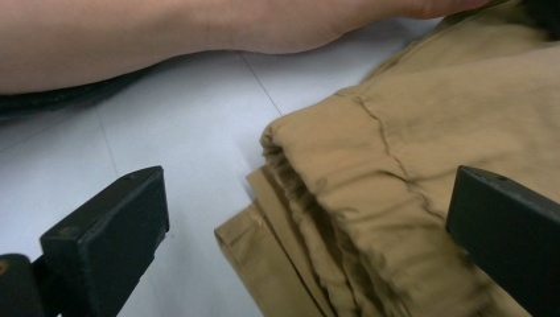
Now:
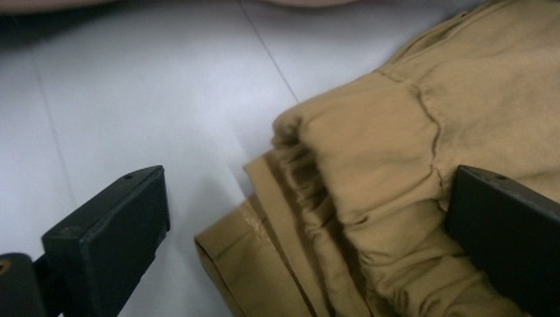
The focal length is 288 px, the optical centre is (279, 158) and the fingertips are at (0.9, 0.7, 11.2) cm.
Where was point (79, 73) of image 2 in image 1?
[129, 119]
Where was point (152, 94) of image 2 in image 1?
[180, 129]
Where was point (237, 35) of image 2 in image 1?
[240, 79]
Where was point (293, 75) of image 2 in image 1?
[284, 105]
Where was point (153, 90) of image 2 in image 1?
[181, 126]
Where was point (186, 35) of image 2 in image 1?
[203, 83]
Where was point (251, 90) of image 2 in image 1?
[253, 119]
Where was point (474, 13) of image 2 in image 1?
[421, 42]
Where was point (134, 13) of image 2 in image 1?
[165, 72]
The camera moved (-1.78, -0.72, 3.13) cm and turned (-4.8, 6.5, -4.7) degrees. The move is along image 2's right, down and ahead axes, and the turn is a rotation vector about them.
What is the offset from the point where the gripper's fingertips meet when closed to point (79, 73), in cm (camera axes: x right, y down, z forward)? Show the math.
Same point in image 1: (129, 119)
Lens distortion: small
Corrected for the turn = (129, 119) rotated by (4.8, -6.5, 4.7) degrees = (87, 76)
Parallax in x = 87 − 79 = 8 px, too small to triangulate
Depth ≈ 12.1 cm
Right of the camera = (x − centre x) × depth / focal length = (79 − 279) × 12.1 / 288 = -8.4 cm
Down from the camera = (y − centre y) × depth / focal length = (73 − 158) × 12.1 / 288 = -3.6 cm
From the fingertips = (right, down, depth) − fingertips = (-8.4, -3.6, 12.1) − (0.9, 0.7, 11.2) = (-9.3, -4.3, 0.9) cm
Is that point where the fingertips would close? no
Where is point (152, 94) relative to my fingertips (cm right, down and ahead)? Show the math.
Same point in image 1: (180, 129)
Lens distortion: small
Corrected for the turn = (180, 129) rotated by (4.8, -6.5, 4.7) degrees = (144, 92)
Parallax in x = 144 − 152 = -8 px, too small to triangulate
Depth ≈ 11.8 cm
Right of the camera = (x − centre x) × depth / focal length = (152 − 279) × 11.8 / 288 = -5.2 cm
Down from the camera = (y − centre y) × depth / focal length = (94 − 158) × 11.8 / 288 = -2.6 cm
From the fingertips = (right, down, depth) − fingertips = (-5.2, -2.6, 11.8) − (0.9, 0.7, 11.2) = (-6.1, -3.3, 0.6) cm
Is that point where the fingertips would close? no
